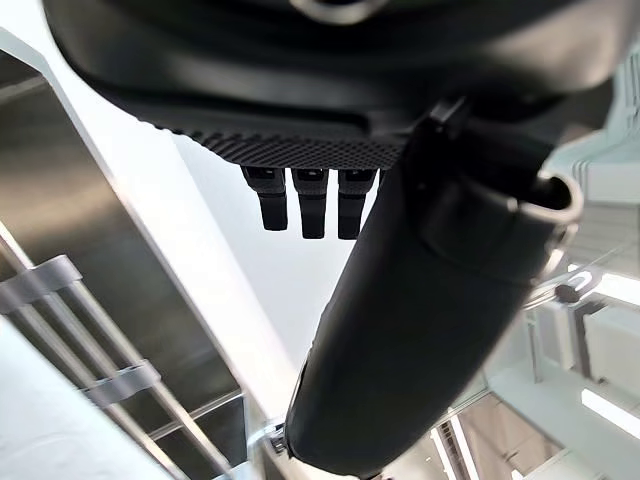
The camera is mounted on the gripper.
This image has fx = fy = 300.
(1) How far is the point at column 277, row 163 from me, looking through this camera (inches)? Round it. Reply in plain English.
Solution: The point at column 277, row 163 sits about 3 inches away.
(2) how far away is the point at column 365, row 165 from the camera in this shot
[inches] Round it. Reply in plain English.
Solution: Somewhere near 3 inches.
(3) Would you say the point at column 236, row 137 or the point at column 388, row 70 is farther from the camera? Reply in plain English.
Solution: Farther: the point at column 236, row 137
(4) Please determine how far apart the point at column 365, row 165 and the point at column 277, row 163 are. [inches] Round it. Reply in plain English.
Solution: About 1 inch, straight-line.
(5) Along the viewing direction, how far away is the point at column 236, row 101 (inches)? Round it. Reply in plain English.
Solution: I'd say 2 inches.
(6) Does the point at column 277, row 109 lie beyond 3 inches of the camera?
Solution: no
